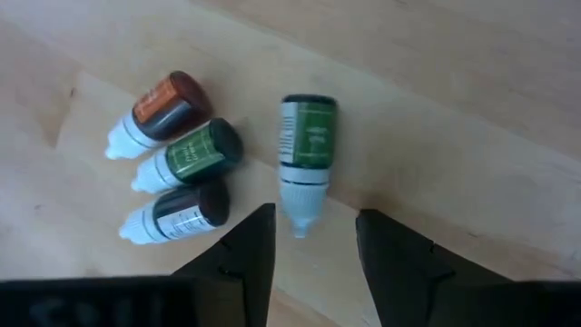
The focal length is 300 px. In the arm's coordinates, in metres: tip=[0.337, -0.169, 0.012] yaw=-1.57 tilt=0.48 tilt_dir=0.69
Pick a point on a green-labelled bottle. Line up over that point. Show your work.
Green-labelled bottle: pixel (307, 150)
Going straight down, the gripper lands at: (320, 217)
Offset right in the picture ≈ 0.000 m
Offset up in the picture ≈ 0.024 m
Picture right, in the arm's axes = (cos(yaw), sin(yaw)) = (cos(-1.57), sin(-1.57)) = (0.001, -1.000)
Picture up, in the arm's axes = (-sin(yaw), cos(yaw)) = (1.000, 0.001)
Move = offset right · picture right + offset up · picture up = 0.000 · (0.001, -1.000) + 0.024 · (1.000, 0.001) = (0.024, 0.000) m
New position = tip + move = (0.337, -0.169) + (0.024, 0.000) = (0.361, -0.169) m
Length of the move = √(0.024² + 0.000²) = 0.024 m
Already lined up (within 0.02 m)? 0.024 ≥ 0.02, so no
